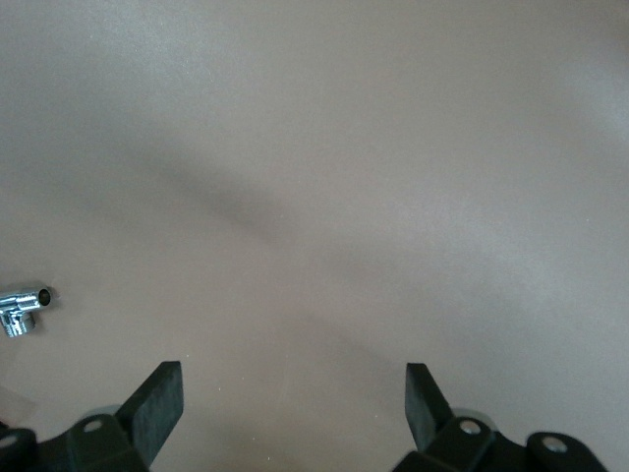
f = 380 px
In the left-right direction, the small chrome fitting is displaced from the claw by 233 mm left.
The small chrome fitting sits 306 mm from the camera.
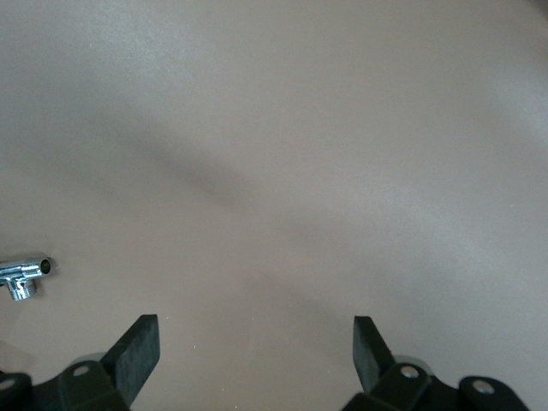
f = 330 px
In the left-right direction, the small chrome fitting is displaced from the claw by 232 mm left.
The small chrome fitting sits 311 mm from the camera.
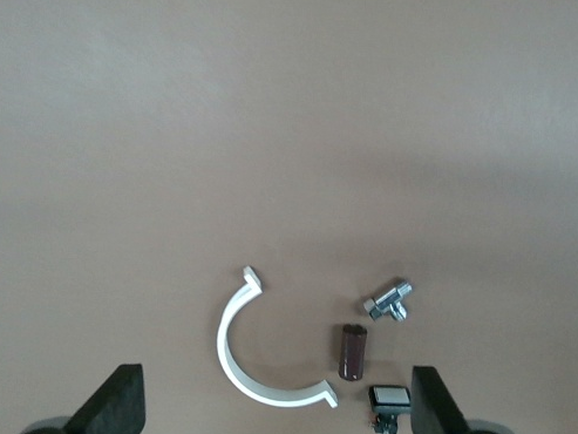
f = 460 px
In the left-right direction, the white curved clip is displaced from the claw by 28 mm left.
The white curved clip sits 549 mm from the camera.
